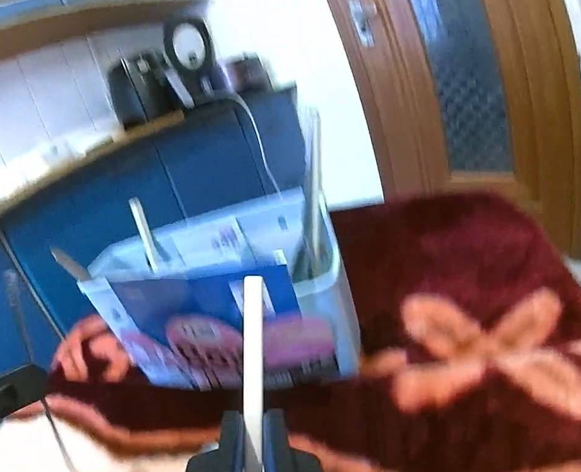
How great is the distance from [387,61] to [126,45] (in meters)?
1.064

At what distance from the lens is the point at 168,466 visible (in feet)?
0.666

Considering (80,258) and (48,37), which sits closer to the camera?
(80,258)

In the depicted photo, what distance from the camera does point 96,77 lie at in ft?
4.230

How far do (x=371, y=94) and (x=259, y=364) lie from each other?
1413 mm

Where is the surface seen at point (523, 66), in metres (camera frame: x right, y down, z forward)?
(0.808, -0.642, 1.037)

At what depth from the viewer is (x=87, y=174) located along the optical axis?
2.536ft

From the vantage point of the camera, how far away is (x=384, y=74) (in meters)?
1.298

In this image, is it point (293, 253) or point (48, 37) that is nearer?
point (293, 253)

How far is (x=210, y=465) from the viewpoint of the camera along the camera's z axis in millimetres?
78

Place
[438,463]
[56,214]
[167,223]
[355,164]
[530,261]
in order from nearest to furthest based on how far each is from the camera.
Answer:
1. [438,463]
2. [530,261]
3. [56,214]
4. [167,223]
5. [355,164]

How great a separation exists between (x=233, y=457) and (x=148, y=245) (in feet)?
0.759

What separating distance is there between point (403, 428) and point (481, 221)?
0.285 m

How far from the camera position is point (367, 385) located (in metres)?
0.232

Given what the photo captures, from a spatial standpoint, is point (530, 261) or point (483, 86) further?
point (483, 86)

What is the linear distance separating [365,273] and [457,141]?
1.157 meters

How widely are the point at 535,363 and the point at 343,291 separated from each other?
0.469 feet

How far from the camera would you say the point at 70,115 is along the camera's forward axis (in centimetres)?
120.4

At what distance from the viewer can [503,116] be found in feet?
3.817

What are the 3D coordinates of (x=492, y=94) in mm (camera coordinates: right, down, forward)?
(718, -543, 1145)

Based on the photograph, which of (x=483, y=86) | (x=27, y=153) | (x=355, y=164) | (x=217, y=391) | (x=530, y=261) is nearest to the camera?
(x=217, y=391)

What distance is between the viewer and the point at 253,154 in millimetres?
1303

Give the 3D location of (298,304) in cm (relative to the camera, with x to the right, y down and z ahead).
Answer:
(0.5, 3.9, 21.3)
